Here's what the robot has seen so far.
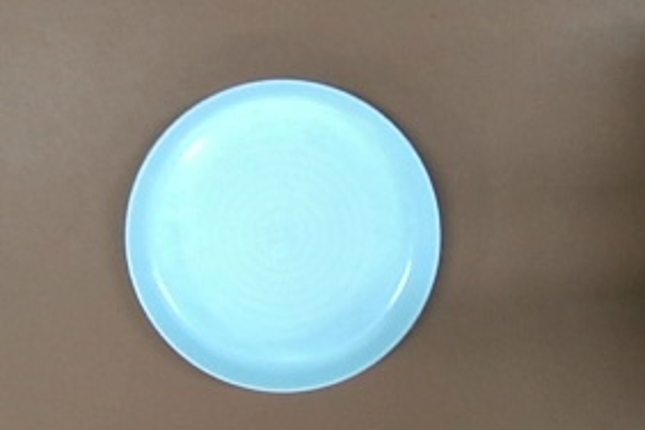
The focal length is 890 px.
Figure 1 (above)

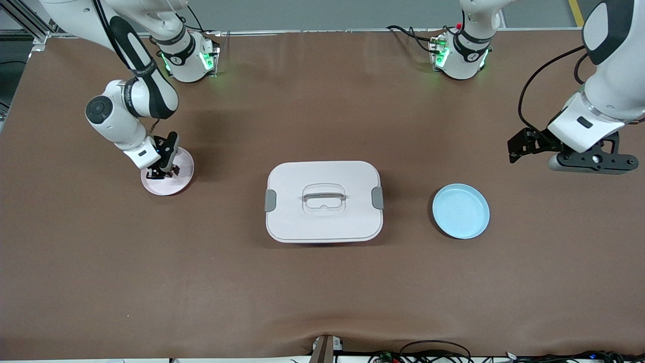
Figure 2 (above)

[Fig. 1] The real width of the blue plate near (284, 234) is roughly 7 in.
